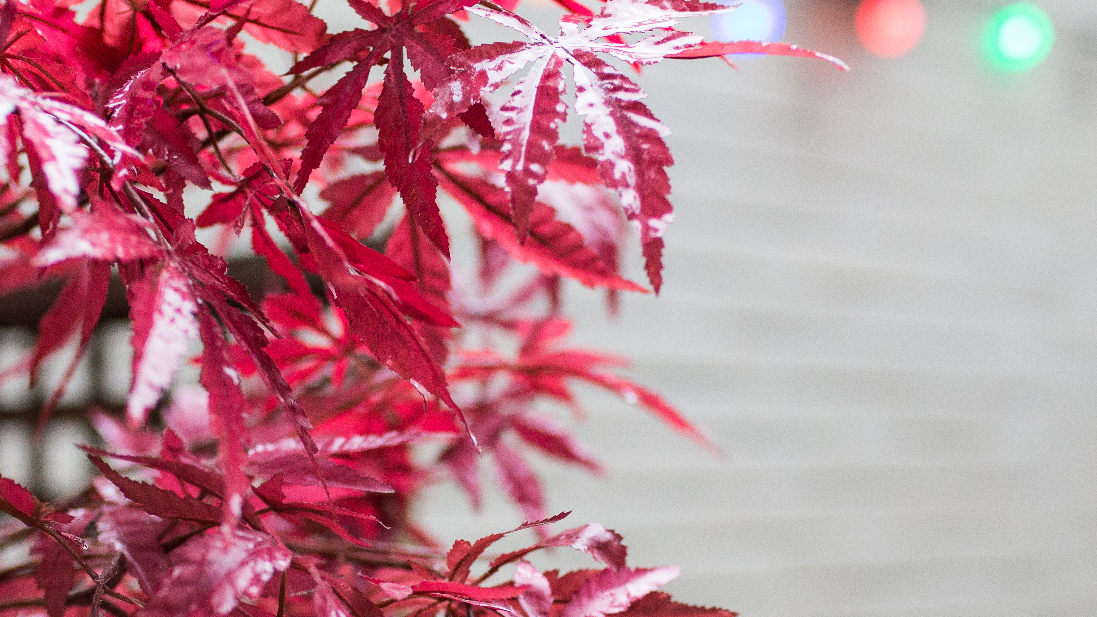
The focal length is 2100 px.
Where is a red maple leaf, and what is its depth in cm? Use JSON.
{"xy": [593, 102], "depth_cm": 57.2}
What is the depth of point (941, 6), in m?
1.935
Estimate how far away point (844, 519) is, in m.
1.887
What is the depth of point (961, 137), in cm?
198.0
